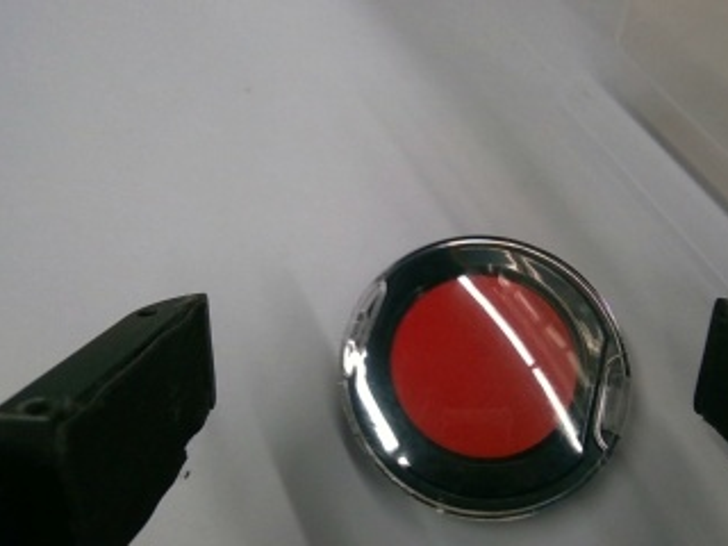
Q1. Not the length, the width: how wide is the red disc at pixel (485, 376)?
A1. ~4.1 cm

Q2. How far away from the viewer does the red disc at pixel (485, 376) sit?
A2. ~11.0 cm

